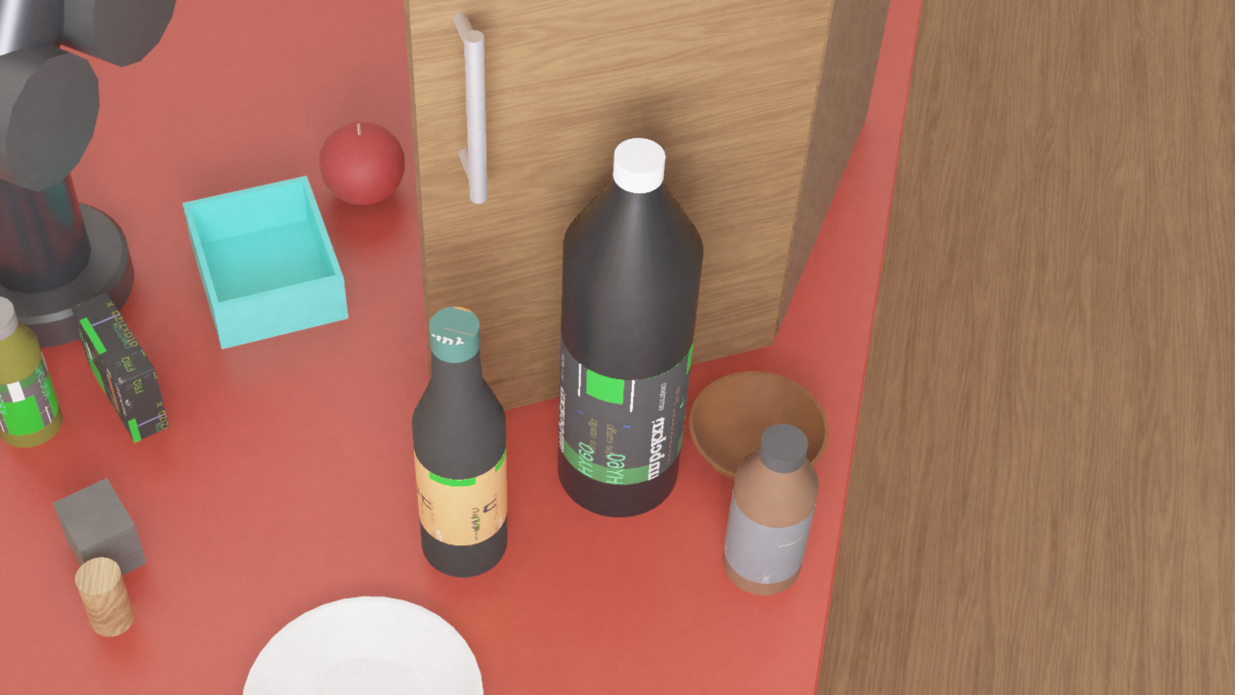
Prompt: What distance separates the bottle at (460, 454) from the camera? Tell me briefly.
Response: I'd say 1.08 meters.

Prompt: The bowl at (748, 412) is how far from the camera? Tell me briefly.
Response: Depth: 1.29 meters.

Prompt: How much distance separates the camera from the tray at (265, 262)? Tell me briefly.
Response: That's 1.37 meters.

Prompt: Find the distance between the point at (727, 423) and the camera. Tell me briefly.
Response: Somewhere near 1.28 meters.

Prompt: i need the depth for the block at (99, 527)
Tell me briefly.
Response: 1.15 meters.

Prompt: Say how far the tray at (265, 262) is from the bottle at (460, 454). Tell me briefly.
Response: I'd say 0.36 meters.

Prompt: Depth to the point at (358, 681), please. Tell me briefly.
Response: The camera is 1.13 meters from the point at (358, 681).

